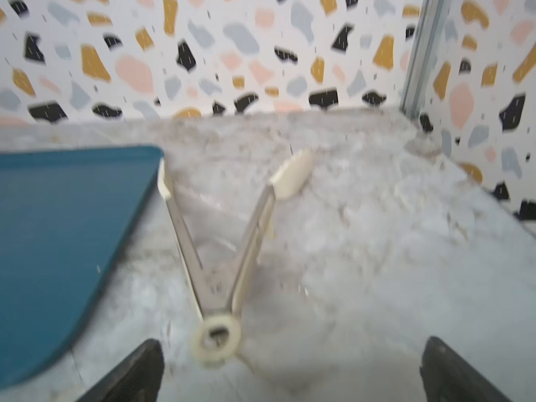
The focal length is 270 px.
### Along the gripper's pointing direction, how far is the fingertip plane from the blue tray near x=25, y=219 in meters? Just the number.
0.158

### Is the gripper to the left of the blue tray in the image?
no

